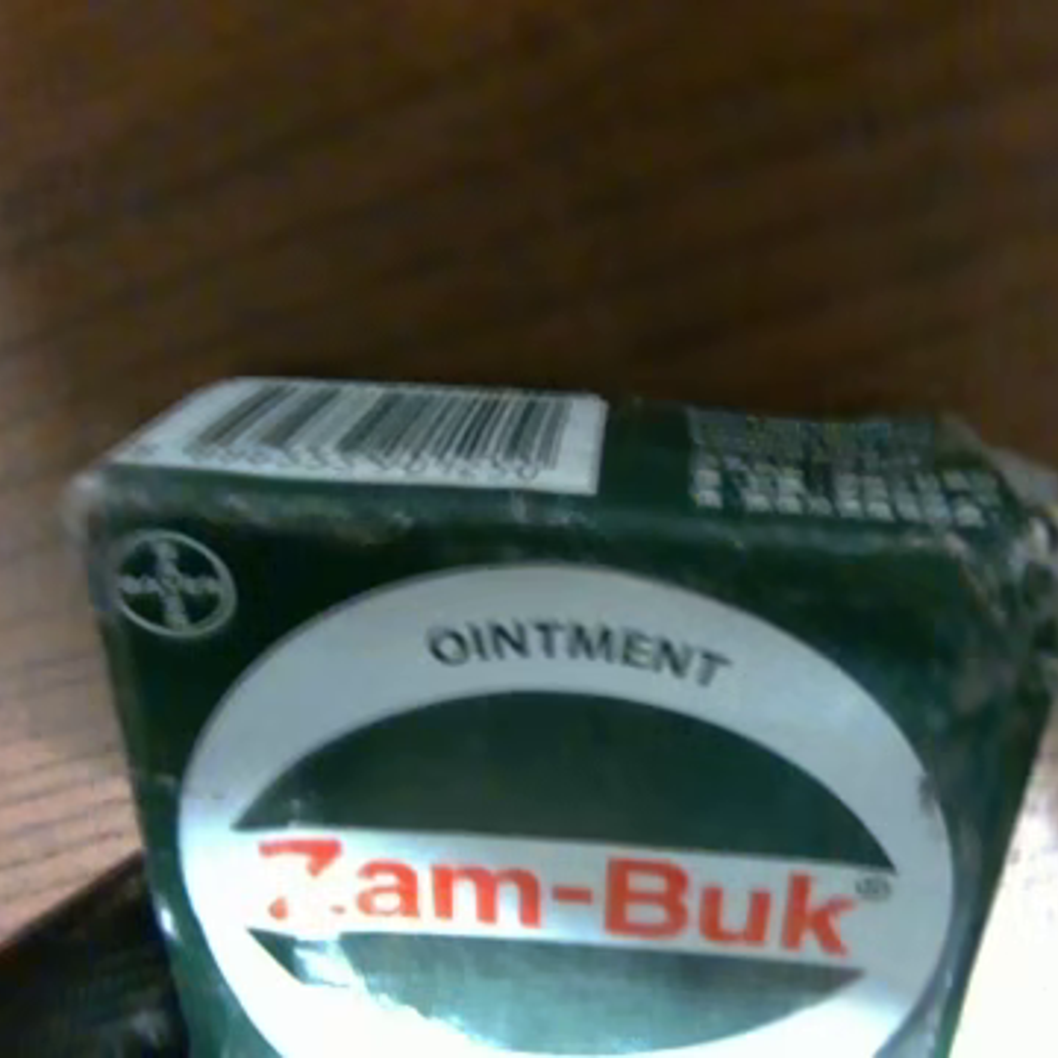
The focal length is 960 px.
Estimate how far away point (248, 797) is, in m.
0.064
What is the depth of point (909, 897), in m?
0.065
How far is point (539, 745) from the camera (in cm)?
6.1
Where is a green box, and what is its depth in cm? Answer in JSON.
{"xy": [589, 671], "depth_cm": 6.0}
